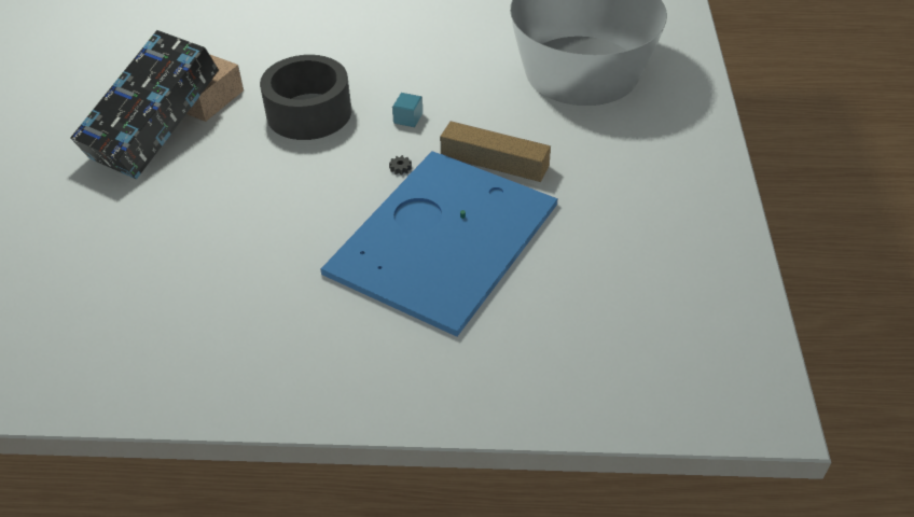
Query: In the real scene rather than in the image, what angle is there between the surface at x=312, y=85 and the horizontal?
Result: approximately 90°
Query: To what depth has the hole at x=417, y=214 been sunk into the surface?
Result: approximately 0.5 cm
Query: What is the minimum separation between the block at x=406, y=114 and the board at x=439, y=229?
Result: approximately 5.4 cm
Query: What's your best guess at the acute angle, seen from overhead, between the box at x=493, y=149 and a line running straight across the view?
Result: approximately 23°
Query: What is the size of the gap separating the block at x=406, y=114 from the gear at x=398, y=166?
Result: approximately 5.8 cm
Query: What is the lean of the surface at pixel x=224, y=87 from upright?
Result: approximately 0°
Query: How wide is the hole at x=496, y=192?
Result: approximately 1.6 cm
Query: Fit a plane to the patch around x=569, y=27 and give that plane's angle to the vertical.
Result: approximately 16°
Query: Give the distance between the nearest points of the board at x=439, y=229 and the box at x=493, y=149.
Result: approximately 0.4 cm
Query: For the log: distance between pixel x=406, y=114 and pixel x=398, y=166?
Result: approximately 7.9 cm
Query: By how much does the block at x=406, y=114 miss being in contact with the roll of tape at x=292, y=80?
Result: approximately 5.3 cm
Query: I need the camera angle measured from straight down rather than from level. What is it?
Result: approximately 43°
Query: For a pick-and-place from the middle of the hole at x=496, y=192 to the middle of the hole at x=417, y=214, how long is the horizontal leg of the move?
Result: approximately 8.9 cm
